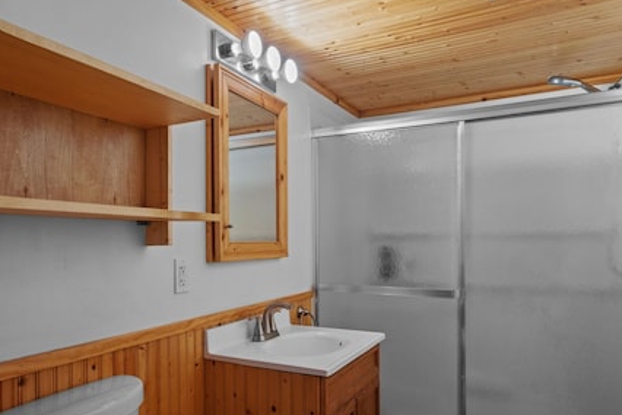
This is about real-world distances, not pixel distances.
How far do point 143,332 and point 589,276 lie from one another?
1939 millimetres

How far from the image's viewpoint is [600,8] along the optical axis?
83.9 inches

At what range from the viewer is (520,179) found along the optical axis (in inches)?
93.6

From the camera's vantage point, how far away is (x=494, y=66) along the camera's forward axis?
280 cm

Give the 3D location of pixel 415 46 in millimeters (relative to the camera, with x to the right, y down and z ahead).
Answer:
(509, -793, 2472)

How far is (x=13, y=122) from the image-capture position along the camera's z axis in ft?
3.90

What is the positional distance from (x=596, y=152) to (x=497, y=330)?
93cm

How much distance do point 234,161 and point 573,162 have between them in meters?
1.54

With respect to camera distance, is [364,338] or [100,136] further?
[364,338]

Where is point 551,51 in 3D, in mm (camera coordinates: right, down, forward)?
(1221, -787, 2604)

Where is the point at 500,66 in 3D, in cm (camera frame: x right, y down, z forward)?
(104, -78, 280)

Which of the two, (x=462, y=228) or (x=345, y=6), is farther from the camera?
(x=462, y=228)

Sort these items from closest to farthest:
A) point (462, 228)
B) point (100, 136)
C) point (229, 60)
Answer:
1. point (100, 136)
2. point (229, 60)
3. point (462, 228)

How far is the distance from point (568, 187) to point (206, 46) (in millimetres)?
1728

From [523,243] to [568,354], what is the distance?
1.78ft

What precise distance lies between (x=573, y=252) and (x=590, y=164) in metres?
0.40

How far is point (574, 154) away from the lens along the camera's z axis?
2284 millimetres

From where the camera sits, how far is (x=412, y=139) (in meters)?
2.60

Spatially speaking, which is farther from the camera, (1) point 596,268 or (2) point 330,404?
(1) point 596,268

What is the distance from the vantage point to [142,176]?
1.56 metres

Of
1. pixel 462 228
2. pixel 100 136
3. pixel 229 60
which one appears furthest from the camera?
pixel 462 228

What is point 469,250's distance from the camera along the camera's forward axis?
245cm

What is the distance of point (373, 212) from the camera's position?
2677 mm
